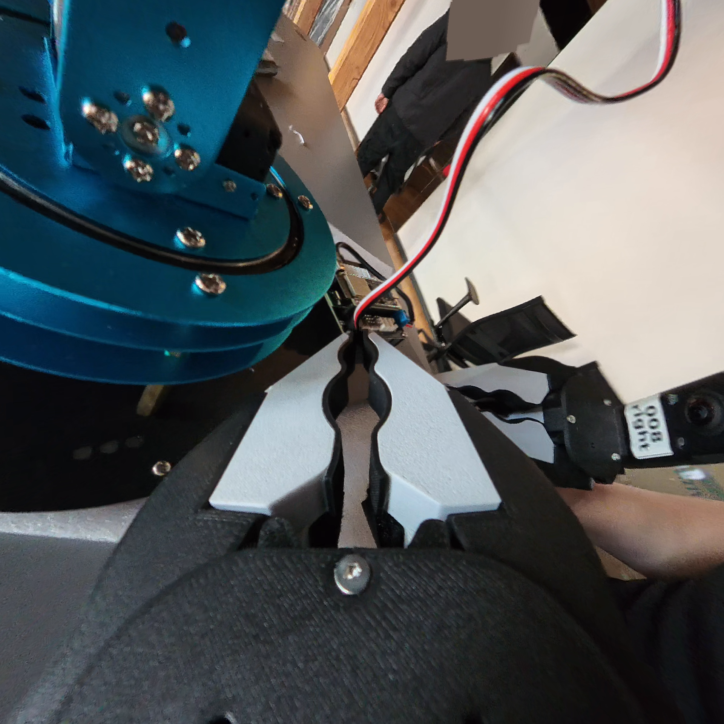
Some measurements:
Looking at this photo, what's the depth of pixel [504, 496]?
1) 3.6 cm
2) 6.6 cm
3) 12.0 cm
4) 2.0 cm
2
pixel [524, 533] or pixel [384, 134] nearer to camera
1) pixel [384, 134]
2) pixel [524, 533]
2
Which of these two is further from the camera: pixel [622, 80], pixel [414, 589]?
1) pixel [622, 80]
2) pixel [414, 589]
1
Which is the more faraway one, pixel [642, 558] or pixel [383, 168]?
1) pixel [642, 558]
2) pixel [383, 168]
2
